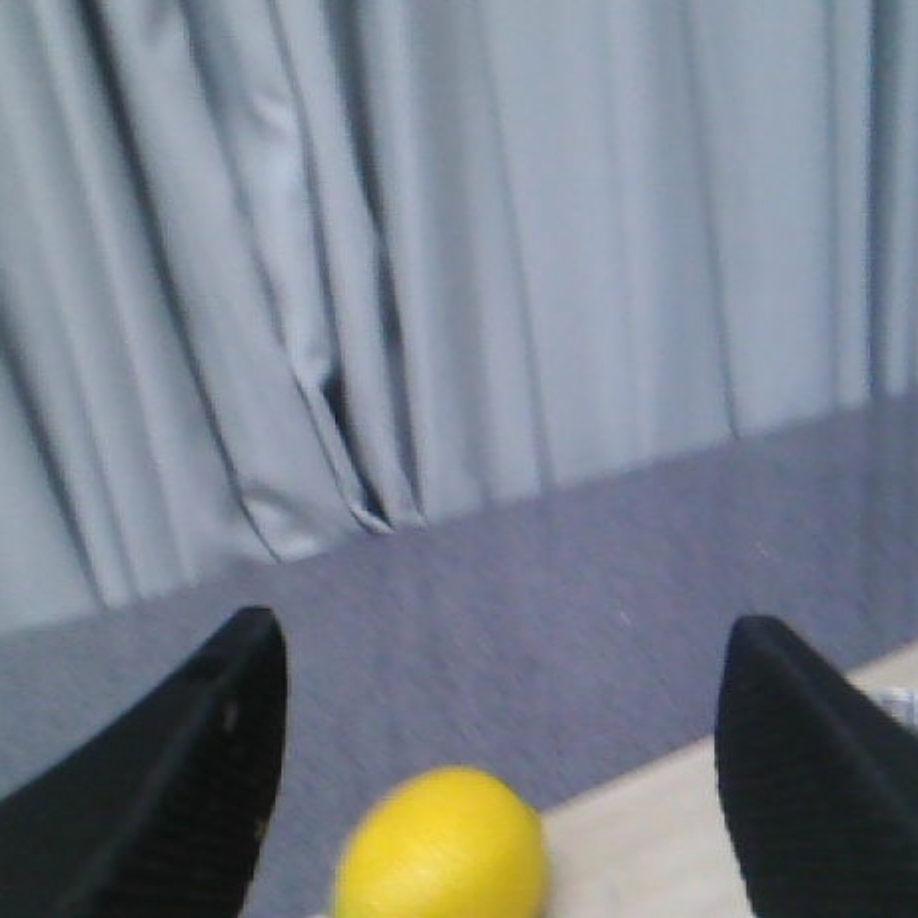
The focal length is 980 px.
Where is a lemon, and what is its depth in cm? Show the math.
Position in the image: (450, 847)
Endpoints: (348, 842), (543, 842)
Apparent size = 543 - 348 = 195 px
True size ≈ 7.1 cm
Depth = focal length × true size / apparent size = 980 × 7.1 / 195 = 35.7 cm
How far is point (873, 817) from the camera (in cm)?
7.6
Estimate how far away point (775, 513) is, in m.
0.722
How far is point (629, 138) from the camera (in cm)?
73.1
